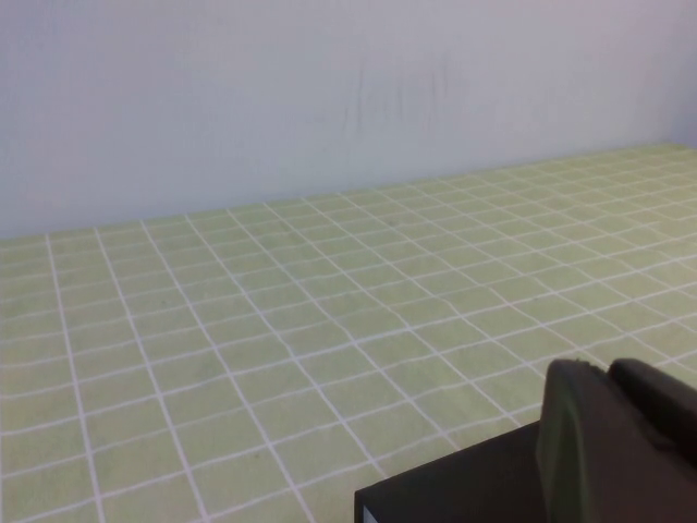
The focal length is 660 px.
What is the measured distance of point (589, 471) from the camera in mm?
78

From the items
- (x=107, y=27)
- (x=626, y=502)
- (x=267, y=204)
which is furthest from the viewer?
(x=267, y=204)

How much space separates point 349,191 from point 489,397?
447mm

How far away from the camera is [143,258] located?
0.65 m

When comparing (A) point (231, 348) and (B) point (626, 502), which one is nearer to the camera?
(B) point (626, 502)

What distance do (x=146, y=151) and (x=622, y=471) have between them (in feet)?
2.33

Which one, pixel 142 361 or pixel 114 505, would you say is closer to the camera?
pixel 114 505

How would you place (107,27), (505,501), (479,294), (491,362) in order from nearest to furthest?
(505,501) → (491,362) → (479,294) → (107,27)

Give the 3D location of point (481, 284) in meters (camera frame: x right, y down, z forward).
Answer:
(0.121, 0.012, 0.576)

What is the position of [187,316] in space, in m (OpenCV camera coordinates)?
(-0.129, 0.038, 0.543)

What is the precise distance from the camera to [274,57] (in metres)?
0.73

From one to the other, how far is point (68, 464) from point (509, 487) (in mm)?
249

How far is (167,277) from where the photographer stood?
613mm

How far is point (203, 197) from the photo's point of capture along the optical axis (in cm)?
77.4

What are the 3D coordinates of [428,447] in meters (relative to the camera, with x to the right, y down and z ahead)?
(0.050, 0.104, 0.388)

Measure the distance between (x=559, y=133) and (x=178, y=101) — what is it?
52.7 centimetres

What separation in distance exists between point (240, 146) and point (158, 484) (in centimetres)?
47.4

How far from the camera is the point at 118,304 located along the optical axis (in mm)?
565

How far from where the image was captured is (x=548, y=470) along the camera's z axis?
4.31 inches

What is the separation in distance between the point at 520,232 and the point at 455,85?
9.91 inches

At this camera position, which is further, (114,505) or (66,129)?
(66,129)

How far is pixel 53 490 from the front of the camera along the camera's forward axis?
365 mm

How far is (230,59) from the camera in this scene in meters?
0.71
